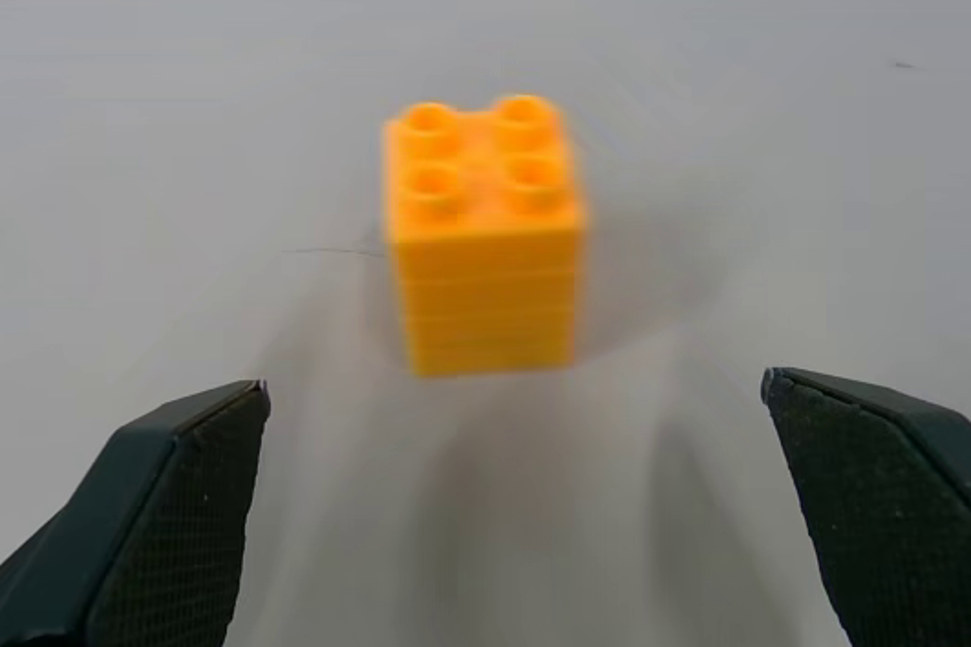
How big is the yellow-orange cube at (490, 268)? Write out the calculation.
Actual size ≈ 4.7 cm
Edge pixels: (478, 110), (498, 370)
Size in the image = √((498 - 478)² + (370 - 110)²) = 261 px
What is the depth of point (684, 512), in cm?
12.1
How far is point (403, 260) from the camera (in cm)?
11.4
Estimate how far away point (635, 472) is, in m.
0.126
